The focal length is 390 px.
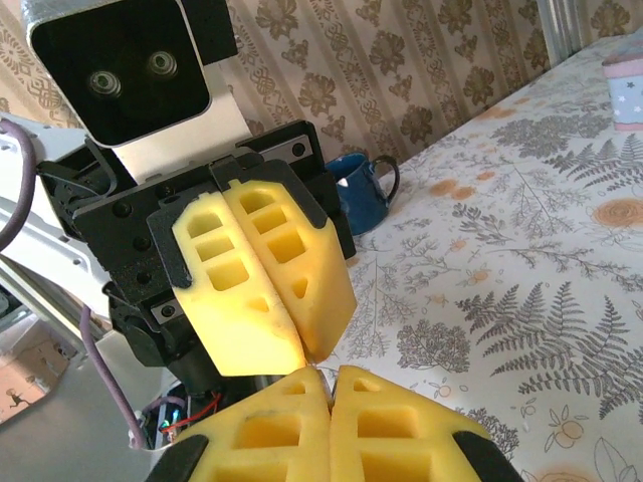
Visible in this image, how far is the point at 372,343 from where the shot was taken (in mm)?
358

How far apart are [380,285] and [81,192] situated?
0.288 m

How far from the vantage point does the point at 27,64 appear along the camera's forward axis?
1.784 feet

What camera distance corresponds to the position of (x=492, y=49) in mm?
718

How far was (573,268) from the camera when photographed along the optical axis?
0.315 meters

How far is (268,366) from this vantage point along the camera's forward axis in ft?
0.348

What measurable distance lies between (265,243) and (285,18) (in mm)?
604

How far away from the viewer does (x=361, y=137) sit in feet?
2.317

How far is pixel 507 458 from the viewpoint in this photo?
230 millimetres

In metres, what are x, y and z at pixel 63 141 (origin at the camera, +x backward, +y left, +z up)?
(-0.283, 0.190, 0.073)

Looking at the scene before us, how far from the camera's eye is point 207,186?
14.5 centimetres

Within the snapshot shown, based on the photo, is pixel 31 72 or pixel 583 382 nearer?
pixel 583 382

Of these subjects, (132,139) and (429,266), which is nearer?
(132,139)

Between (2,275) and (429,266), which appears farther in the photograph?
(2,275)

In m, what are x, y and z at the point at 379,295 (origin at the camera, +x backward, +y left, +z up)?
(-0.409, -0.057, -0.057)

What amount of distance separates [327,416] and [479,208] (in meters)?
0.422

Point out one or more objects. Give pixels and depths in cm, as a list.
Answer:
- blue mug (362, 191): 49.5 cm

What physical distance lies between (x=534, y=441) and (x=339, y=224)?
7.06 inches
